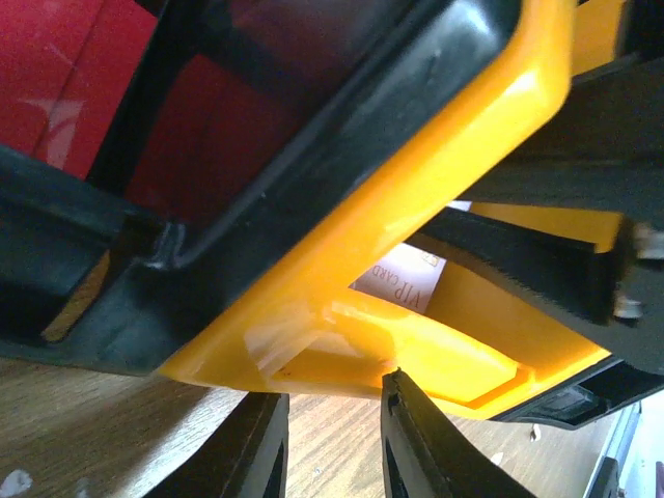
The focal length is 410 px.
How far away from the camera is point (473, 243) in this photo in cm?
9.1

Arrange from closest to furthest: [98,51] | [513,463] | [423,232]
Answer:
[98,51] → [423,232] → [513,463]

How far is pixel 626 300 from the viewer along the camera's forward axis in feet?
0.247

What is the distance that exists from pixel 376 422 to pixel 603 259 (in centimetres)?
9.6

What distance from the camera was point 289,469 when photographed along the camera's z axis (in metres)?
0.119

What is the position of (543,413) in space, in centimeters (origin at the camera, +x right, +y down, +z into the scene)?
(9.2, 6.9, 17.5)

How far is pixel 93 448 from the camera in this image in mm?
82

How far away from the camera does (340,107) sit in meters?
0.038

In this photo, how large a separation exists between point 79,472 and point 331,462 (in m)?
0.076

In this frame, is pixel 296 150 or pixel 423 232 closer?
pixel 296 150

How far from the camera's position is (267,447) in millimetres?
77

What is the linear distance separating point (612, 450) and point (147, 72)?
0.567 meters

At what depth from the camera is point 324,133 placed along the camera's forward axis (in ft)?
0.129

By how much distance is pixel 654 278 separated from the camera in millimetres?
68

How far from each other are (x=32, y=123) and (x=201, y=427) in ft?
0.244

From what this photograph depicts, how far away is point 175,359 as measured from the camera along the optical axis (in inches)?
2.46

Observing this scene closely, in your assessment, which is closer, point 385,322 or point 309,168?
point 309,168

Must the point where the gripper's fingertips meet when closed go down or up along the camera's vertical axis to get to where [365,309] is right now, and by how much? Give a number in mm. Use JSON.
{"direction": "up", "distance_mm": 24}

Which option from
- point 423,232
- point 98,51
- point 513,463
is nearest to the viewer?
point 98,51

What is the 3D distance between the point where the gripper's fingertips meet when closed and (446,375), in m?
0.034

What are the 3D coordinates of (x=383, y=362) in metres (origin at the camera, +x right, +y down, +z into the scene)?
(0.012, 0.025, 0.092)

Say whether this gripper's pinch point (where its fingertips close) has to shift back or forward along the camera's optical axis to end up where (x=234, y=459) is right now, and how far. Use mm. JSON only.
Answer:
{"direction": "back", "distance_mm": 36}

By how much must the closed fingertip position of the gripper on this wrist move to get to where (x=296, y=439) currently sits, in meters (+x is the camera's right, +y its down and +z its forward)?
(-0.011, 0.021, 0.026)

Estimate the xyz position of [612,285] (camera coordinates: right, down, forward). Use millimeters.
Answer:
(58, 7, 83)

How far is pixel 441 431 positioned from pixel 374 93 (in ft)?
0.174

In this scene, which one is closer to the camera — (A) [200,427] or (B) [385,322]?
(B) [385,322]

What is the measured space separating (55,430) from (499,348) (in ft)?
0.399
